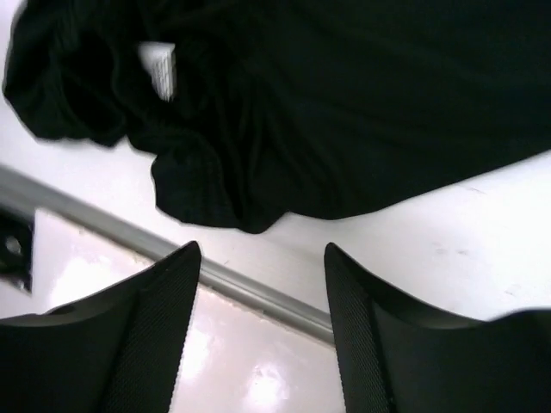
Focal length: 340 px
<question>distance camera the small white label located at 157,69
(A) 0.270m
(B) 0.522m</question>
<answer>(A)</answer>
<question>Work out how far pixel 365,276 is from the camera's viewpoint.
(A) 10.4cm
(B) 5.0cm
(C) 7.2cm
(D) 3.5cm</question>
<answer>(A)</answer>
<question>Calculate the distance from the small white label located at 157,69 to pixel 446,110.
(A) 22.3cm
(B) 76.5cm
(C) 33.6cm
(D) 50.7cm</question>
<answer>(A)</answer>
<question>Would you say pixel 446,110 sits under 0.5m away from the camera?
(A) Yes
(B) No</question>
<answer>(A)</answer>
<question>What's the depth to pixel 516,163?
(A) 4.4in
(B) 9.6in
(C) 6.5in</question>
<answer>(B)</answer>
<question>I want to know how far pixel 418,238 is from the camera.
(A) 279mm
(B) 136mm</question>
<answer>(A)</answer>
